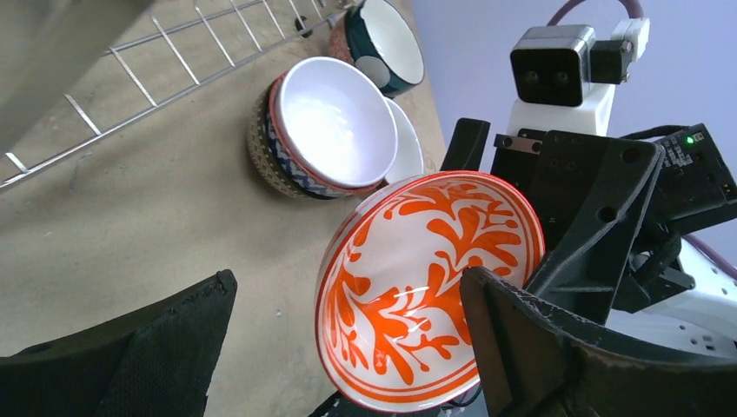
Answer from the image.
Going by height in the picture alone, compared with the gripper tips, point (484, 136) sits higher.
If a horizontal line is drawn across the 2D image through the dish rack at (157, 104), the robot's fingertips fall below it.
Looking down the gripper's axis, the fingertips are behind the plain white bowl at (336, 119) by 19.1 cm.
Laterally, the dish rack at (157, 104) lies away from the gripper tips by 15.2 cm to the left.
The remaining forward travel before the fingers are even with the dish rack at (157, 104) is 16.1 cm.
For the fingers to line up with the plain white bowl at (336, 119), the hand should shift 2.4 cm to the left.
